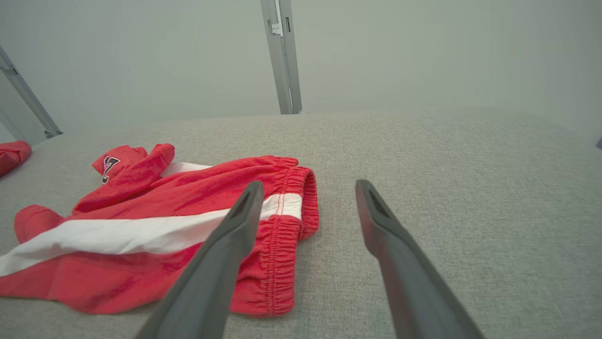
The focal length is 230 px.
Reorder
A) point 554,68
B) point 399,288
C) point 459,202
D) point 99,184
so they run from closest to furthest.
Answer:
1. point 399,288
2. point 459,202
3. point 99,184
4. point 554,68

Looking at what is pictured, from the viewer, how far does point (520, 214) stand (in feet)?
0.655

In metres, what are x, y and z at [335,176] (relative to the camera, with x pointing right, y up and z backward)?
(0.039, -0.009, -0.259)

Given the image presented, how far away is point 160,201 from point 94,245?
0.052 metres

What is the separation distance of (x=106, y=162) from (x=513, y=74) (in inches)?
35.43

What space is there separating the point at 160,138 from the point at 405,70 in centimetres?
62.3

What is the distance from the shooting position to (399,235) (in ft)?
0.250

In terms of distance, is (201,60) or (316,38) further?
(201,60)

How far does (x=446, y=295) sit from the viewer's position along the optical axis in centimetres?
5.8

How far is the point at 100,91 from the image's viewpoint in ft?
2.619

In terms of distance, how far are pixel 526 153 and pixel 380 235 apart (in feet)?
1.016

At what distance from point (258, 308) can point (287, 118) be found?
1.074 ft

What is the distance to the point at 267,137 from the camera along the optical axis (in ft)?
1.157

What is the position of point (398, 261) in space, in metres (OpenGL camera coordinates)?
(0.029, -0.027, -0.069)

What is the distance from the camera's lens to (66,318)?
17.1cm

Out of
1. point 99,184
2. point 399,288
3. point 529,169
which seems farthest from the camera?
point 99,184

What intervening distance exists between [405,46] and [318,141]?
0.467 meters

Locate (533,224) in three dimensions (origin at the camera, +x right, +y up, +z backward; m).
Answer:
(0.198, -0.047, -0.191)

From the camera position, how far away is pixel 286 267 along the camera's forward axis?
0.488 ft

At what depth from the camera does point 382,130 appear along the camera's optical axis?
341 mm

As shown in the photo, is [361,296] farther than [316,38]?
No

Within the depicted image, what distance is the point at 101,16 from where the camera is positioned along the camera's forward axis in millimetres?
652

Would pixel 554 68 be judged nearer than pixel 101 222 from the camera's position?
No
